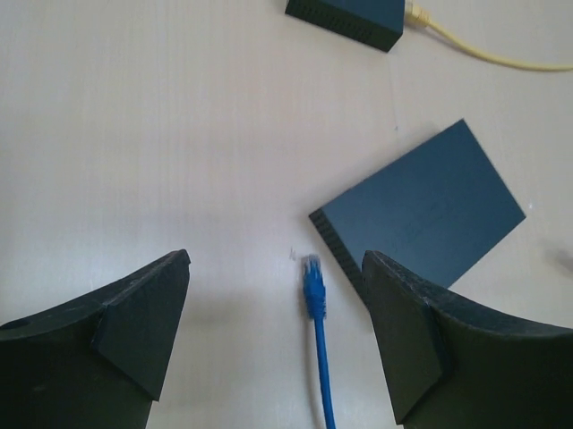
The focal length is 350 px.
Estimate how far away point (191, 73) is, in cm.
25.4
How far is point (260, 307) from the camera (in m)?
0.232
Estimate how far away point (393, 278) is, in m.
0.111
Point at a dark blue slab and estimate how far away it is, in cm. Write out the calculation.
Pixel: (434, 210)
Endpoints: (385, 167), (457, 278)
Size in the image = √((457 − 385)² + (278 − 167)²) = 132 px
Actual size ≈ 9.7 cm
Distance from the camera = focal length × actual size / size in the image = 350 × 9.7 / 132 = 25.7 cm
